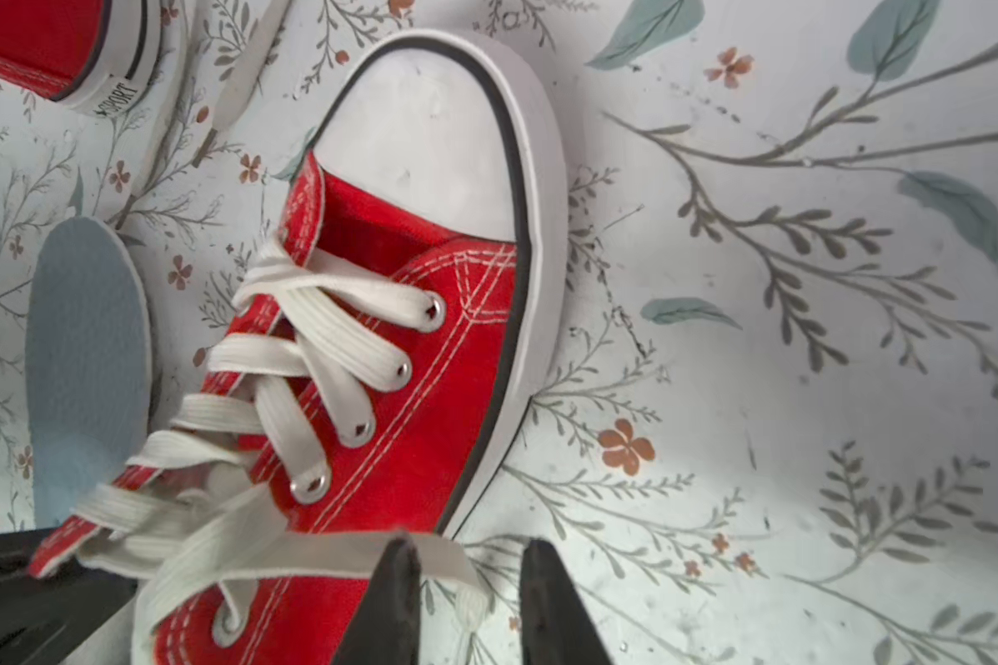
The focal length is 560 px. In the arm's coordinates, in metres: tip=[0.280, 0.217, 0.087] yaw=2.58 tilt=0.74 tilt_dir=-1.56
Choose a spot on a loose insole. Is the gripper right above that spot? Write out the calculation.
Loose insole: pixel (82, 356)
Spot straight below the gripper: (587, 482)
Error right in the picture ~ -0.226 m
Error up in the picture ~ 0.029 m
Picture right, in the arm's axes = (cos(yaw), sin(yaw)) = (cos(2.58), sin(2.58)) = (-0.846, 0.533)
Picture up, in the arm's axes = (-sin(yaw), cos(yaw)) = (-0.533, -0.846)
Move = error right * picture right + error up * picture up = -0.226 * (-0.846, 0.533) + 0.029 * (-0.533, -0.846) = (0.176, -0.145) m
New position = tip + move = (0.280, 0.217) + (0.176, -0.145) = (0.456, 0.072) m
Distance to move = sqrt(0.176**2 + (-0.145)**2) = 0.228 m
Lined up (within 0.02 m)? 0.228 >= 0.02, so no
